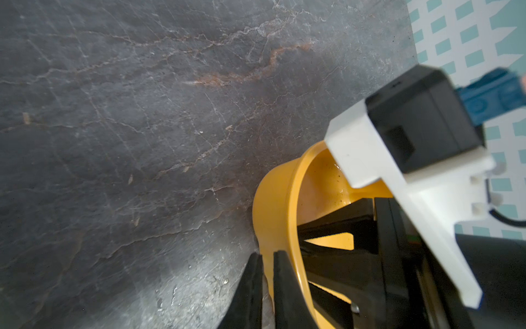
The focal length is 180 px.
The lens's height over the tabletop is 5.6 in.
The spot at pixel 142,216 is 0.0 in above the tabletop.
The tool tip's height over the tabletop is 2.3 in.
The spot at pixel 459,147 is 5.0 in above the tabletop.
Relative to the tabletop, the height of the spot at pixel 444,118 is 5.0 in.
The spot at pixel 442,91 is 5.0 in above the tabletop.
